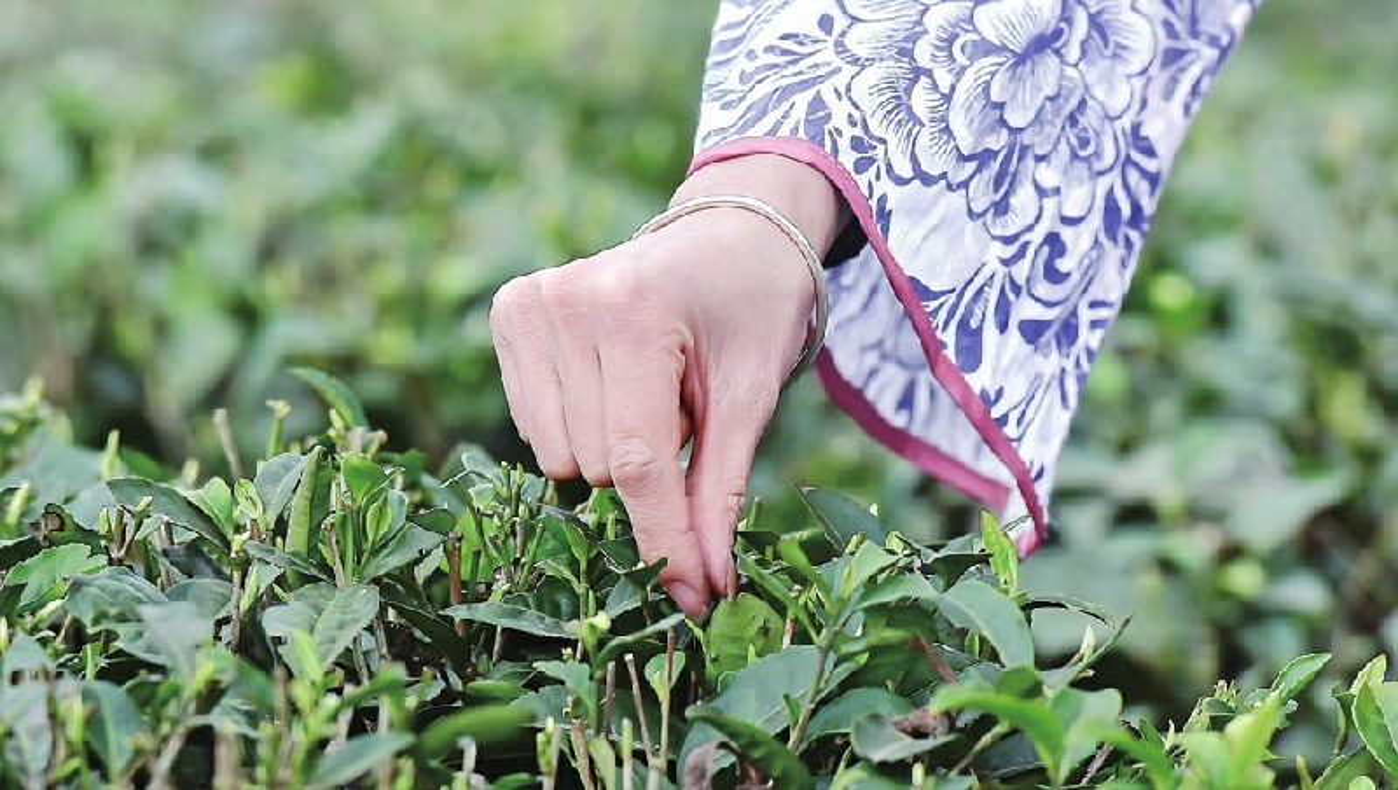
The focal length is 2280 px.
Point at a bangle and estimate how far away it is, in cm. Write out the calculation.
Position in the image: (783, 228)
Edges: (703, 196), (825, 324)
Size in pixels = sqrt((825 - 703)^2 + (324 - 196)^2) = 177 px
True size ≈ 5.7 cm
Distance = focal length * true size / size in pixels = 2280 * 5.7 / 177 = 73.4 cm
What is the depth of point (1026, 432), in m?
0.856
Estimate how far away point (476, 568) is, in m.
0.728
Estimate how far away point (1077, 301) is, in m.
0.889
